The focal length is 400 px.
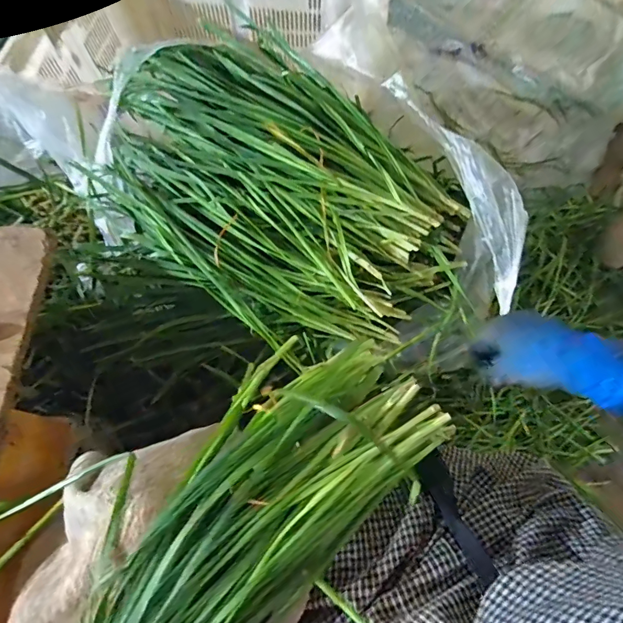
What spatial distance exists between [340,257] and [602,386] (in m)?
0.308

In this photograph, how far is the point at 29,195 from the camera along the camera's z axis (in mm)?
734

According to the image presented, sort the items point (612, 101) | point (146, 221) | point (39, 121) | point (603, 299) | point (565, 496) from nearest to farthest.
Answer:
point (565, 496)
point (146, 221)
point (39, 121)
point (603, 299)
point (612, 101)

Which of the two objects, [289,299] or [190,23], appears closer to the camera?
[289,299]

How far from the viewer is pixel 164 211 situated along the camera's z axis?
510 mm

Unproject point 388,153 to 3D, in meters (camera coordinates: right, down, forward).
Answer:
(0.108, -0.221, 0.553)

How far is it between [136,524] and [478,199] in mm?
544

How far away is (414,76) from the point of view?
123.4 cm

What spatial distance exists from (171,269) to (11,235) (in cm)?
18.8

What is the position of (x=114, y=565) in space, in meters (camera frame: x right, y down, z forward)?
(-0.146, 0.188, 0.293)

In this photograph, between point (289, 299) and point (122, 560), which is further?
point (289, 299)

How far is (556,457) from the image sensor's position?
30.04 inches

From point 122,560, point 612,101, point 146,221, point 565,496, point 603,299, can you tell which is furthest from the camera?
point 612,101

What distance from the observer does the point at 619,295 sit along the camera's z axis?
0.906 m

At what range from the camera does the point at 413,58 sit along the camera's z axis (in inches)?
47.65

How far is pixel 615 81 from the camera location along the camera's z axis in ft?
3.735

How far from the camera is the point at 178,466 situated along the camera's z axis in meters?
0.342

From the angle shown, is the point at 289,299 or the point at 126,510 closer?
the point at 126,510

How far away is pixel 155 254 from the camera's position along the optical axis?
0.524m

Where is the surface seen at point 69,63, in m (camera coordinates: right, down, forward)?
(-0.504, -0.519, 0.826)

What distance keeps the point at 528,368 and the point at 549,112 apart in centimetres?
111.1

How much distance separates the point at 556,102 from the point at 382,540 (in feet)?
4.357

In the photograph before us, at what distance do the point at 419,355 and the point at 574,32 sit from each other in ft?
4.348
